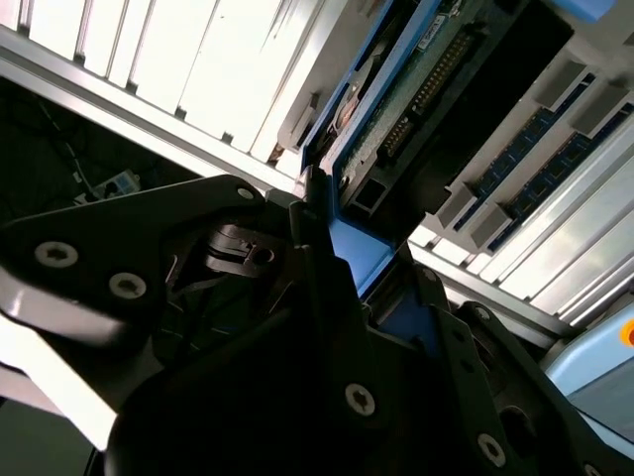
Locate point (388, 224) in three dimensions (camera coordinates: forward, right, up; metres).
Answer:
(0.128, 0.024, 0.004)

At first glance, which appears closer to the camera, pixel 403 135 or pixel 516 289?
pixel 403 135

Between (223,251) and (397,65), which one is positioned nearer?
(223,251)

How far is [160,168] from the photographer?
1210mm

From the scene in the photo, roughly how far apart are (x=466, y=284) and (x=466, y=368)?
0.311m

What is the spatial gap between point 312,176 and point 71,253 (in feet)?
0.302

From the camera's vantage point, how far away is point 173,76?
29.0cm

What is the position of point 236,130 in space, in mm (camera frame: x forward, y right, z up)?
(309, -63, 83)

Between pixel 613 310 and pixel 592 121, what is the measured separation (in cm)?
20.2

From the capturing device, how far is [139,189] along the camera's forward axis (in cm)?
124.2

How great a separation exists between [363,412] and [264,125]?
10.76 inches

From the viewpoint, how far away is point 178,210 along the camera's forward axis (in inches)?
3.61

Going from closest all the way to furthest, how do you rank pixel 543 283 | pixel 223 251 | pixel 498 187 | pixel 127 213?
pixel 127 213, pixel 223 251, pixel 498 187, pixel 543 283

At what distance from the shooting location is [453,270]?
1.207ft

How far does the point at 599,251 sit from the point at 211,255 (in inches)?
14.87

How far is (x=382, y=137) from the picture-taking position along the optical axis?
122 mm

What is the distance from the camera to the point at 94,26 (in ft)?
0.901

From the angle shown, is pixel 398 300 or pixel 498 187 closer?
pixel 398 300

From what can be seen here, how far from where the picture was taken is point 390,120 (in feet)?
0.400

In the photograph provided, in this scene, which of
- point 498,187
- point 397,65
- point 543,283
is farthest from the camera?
point 543,283

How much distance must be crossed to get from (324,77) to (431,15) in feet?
0.555

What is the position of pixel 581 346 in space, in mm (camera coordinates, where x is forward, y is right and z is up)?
(366, 252, -104)

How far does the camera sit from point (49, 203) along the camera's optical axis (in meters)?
1.275
